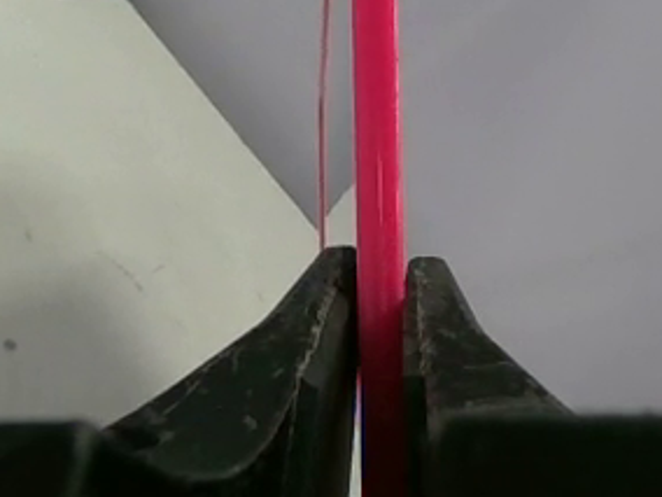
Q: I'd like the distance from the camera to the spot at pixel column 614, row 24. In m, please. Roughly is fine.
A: About 0.75 m
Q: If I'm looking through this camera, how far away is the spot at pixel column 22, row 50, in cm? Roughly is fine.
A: About 59 cm
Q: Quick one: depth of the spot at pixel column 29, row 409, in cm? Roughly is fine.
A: About 41 cm
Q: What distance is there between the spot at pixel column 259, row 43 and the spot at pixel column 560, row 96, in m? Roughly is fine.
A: About 0.27 m
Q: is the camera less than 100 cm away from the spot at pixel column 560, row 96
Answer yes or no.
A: Yes
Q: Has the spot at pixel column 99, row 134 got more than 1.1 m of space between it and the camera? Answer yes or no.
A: No
